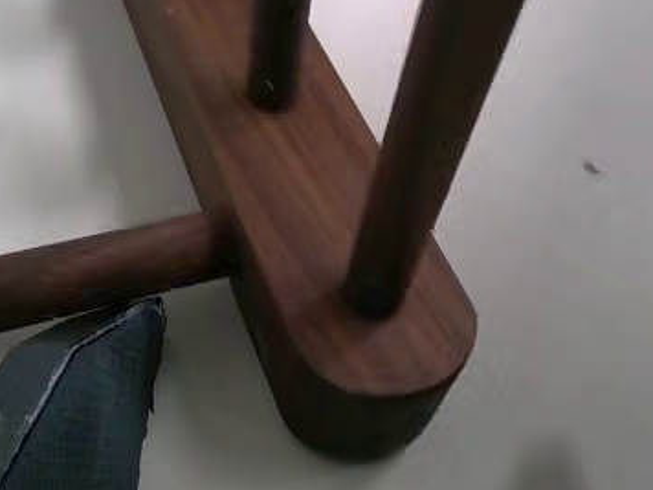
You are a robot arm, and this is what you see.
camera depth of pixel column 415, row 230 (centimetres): 7.9
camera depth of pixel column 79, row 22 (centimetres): 15.1
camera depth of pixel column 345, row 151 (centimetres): 10.8
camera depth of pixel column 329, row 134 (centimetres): 11.0
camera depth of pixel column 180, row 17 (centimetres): 12.4
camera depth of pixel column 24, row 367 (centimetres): 7.3
